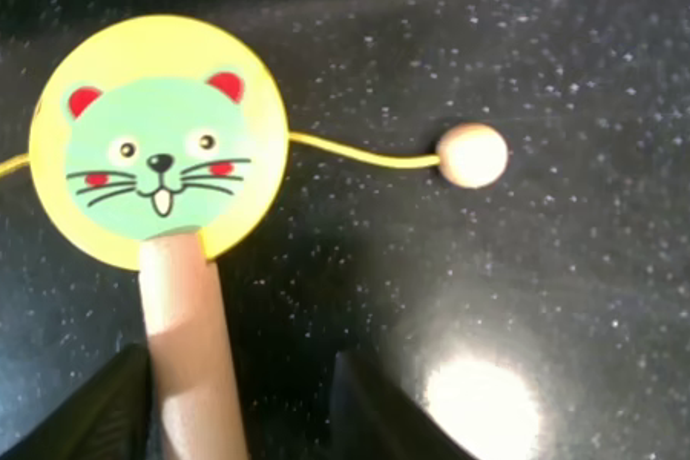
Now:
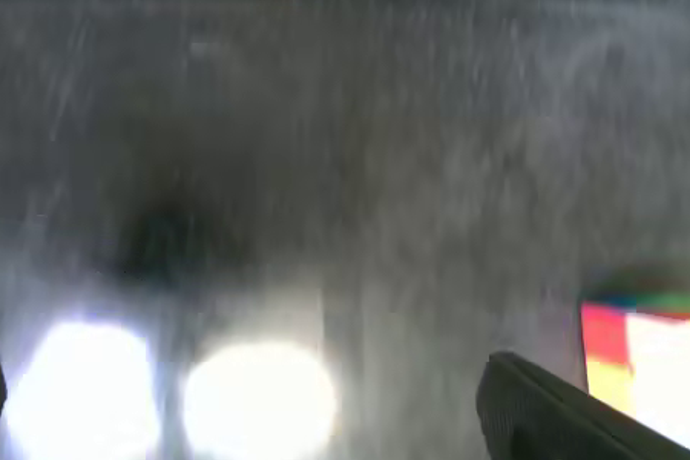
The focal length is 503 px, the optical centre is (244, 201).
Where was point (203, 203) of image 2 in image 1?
out of view
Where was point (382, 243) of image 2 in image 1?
out of view
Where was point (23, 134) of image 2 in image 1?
out of view
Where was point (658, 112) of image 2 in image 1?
out of view
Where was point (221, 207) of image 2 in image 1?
out of view
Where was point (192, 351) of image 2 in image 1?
out of view
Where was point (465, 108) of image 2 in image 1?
out of view
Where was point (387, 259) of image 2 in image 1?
out of view
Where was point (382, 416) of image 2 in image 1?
out of view
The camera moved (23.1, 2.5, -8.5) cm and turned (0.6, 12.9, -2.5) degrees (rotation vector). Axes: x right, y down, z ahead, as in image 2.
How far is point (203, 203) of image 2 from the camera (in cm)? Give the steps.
Match in image 1: out of view, so can't triangulate
Depth by eye ≈ 21.6 cm
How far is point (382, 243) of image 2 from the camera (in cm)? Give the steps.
Match in image 1: out of view, so can't triangulate
Depth by eye ≈ 22.6 cm
